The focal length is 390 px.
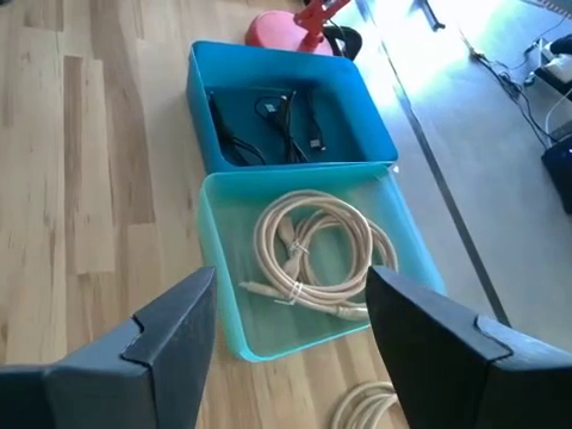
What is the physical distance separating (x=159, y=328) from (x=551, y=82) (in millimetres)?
3707

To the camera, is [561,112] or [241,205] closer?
[241,205]

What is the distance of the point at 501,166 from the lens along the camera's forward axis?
241.0 centimetres

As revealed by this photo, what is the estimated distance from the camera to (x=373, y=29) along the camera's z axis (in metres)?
2.548

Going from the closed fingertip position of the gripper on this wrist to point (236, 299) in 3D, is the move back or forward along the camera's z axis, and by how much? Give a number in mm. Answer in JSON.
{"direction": "forward", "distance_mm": 299}

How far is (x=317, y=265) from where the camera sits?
1.540 ft

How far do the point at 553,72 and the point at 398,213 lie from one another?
10.687 feet

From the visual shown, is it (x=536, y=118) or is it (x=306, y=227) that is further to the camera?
(x=536, y=118)

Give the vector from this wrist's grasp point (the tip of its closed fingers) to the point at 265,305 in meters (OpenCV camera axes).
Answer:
(-0.027, 0.081, 0.310)

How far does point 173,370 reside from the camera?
67mm

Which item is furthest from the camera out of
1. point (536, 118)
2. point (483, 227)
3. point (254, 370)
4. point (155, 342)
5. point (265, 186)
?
point (536, 118)

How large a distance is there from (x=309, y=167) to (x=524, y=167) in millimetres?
2548

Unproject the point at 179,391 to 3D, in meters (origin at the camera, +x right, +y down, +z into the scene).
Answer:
(-0.020, 0.033, 0.071)

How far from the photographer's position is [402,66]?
8.135ft

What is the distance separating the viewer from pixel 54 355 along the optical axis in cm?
31.6

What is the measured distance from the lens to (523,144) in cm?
263.8

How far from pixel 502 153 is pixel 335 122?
2282 mm

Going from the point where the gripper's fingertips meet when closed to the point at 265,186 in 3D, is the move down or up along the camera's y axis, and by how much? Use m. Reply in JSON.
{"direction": "up", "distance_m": 0.051}

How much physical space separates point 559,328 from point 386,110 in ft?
4.597

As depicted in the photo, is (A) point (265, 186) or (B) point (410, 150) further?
(B) point (410, 150)

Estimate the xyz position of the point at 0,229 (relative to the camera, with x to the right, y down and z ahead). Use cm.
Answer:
(-26.6, 1.4, 34.0)

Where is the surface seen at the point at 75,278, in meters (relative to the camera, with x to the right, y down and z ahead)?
(-0.199, 0.060, 0.351)

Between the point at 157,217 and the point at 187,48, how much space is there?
27.8cm

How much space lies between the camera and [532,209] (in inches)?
91.66

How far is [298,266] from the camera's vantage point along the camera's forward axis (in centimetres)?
43.4

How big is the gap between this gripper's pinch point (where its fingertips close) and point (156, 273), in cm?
31.0

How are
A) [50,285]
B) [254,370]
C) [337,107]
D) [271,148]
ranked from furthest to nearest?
[337,107], [271,148], [254,370], [50,285]
